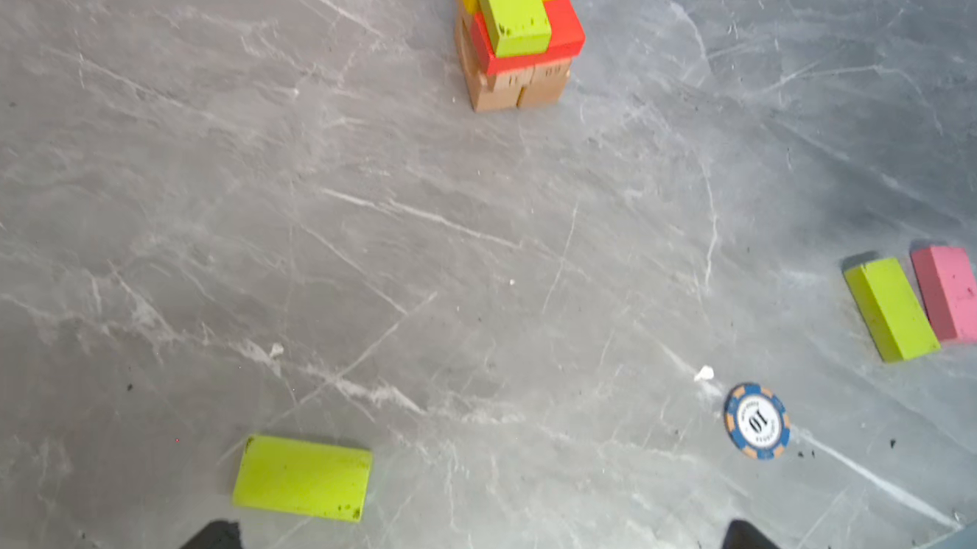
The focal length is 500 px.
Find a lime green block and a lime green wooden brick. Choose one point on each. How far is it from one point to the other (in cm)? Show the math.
Lime green block: pixel (295, 476), depth ~ 23.7 cm
Lime green wooden brick: pixel (510, 1), depth ~ 26.7 cm
Offset in the image plane ~ 25.0 cm
Depth offset = 26.7 - 23.7 = 3.0 cm
Total distance = sqrt(offset in the image plane**2 + depth offset**2) = sqrt(25.0**2 + 3.0**2) = 25.2 cm
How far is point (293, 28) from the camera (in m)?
0.33
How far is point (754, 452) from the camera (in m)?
0.29
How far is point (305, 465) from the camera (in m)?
0.24
